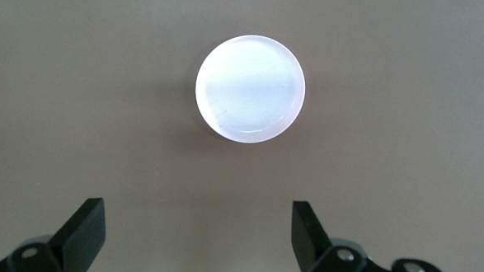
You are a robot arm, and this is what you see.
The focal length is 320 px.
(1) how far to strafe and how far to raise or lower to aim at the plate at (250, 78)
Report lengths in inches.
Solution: To center the plate at (250, 78) on the tool axis, the gripper moves 2.5 in to the right and 1.5 in up.
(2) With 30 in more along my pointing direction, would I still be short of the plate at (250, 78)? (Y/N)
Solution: N.
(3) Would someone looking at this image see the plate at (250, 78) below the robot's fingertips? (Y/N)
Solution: N.
